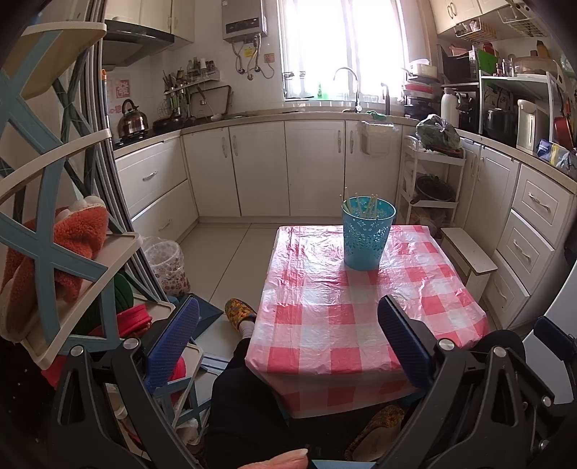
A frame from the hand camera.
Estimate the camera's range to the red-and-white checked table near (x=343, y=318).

Around 42.5 centimeters.

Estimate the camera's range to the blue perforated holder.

Around 48.0 centimeters.

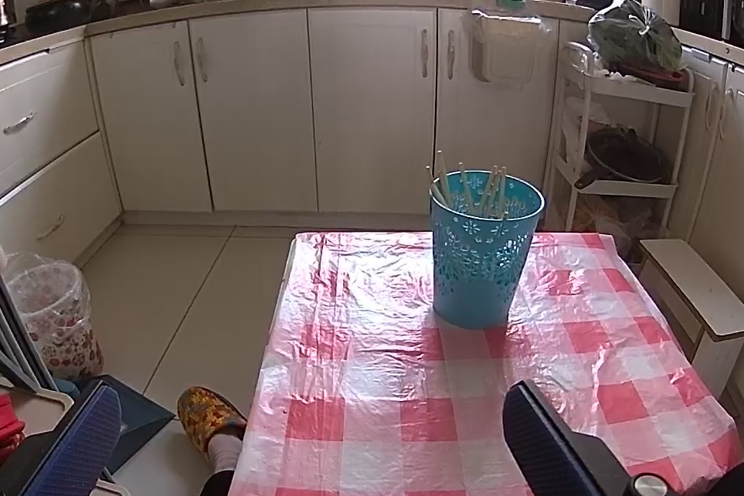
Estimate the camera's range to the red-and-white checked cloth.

Around 42.1 centimeters.

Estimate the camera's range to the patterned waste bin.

Around 92.6 centimeters.

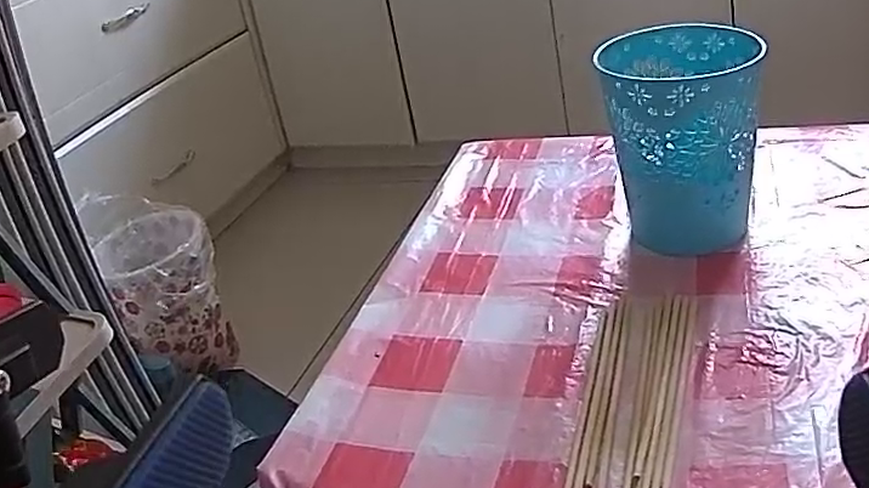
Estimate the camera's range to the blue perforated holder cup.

Around 53.8 centimeters.

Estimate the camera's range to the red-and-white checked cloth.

Around 47.7 centimeters.

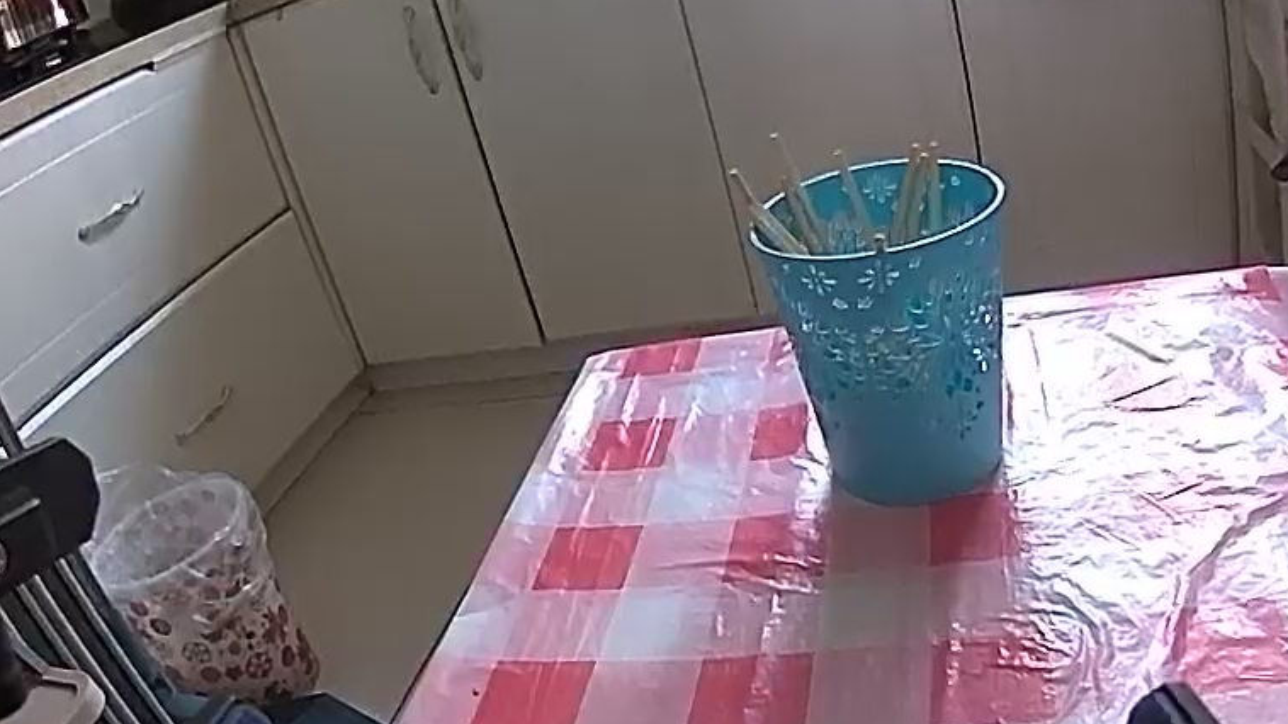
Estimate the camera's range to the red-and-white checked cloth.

Around 43.8 centimeters.

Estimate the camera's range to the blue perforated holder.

Around 50.6 centimeters.

